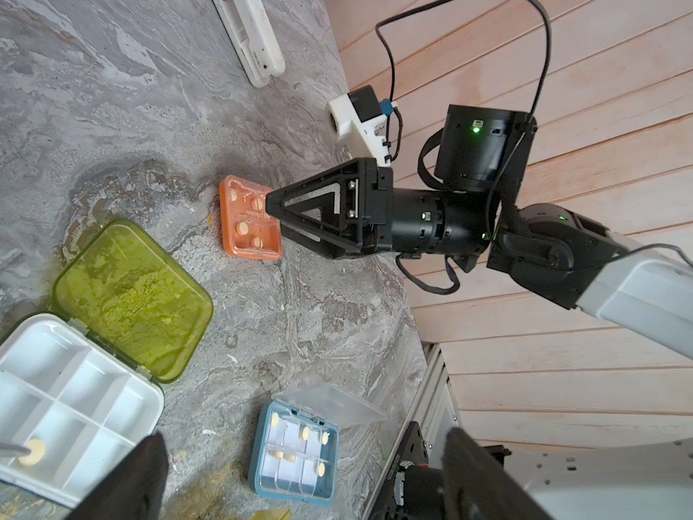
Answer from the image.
Camera distance of the white oblong bar located at 246,22?
(1) 51 centimetres
(2) 34 centimetres
(3) 76 centimetres
(4) 22 centimetres
2
Report the point-to-point distance between pixel 177,348 and the white oblong bar located at 246,22.
(1) 30 centimetres
(2) 144 centimetres
(3) 14 centimetres
(4) 66 centimetres
1
How far is pixel 632,68 located from pixel 498,241?
(1) 10 centimetres
(2) 92 centimetres
(3) 21 centimetres
(4) 44 centimetres
4
Where along the depth axis is pixel 632,68, counting from the camera?
(1) 119 centimetres
(2) 55 centimetres
2
